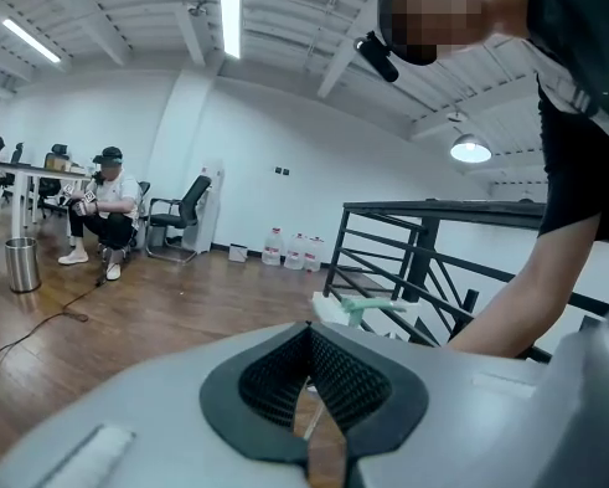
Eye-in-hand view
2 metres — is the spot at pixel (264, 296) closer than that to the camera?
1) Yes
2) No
1
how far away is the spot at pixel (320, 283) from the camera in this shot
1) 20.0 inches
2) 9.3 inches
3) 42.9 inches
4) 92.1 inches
4
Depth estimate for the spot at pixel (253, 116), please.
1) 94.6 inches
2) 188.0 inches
1
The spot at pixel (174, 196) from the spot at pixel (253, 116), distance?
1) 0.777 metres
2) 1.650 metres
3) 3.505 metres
2
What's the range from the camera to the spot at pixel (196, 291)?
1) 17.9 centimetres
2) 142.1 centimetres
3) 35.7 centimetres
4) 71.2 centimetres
2
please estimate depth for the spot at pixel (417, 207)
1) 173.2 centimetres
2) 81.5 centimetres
2
